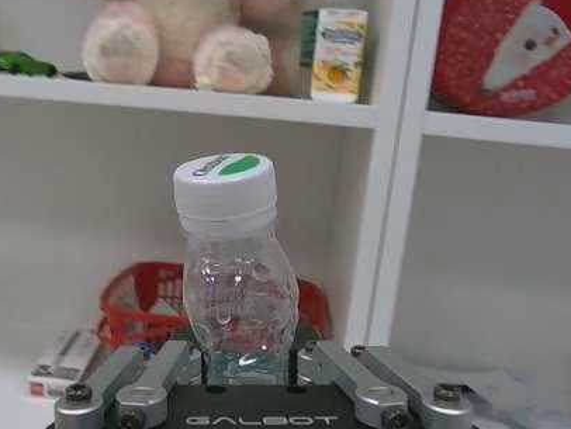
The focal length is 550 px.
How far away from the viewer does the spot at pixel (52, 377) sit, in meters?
0.563 meters.

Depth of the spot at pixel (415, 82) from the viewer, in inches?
17.4 inches.

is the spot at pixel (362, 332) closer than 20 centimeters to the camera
No.

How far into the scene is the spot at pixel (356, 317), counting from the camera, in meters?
0.483 meters.

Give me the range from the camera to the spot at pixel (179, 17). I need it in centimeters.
52.4 centimeters.

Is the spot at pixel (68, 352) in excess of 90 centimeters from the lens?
No.

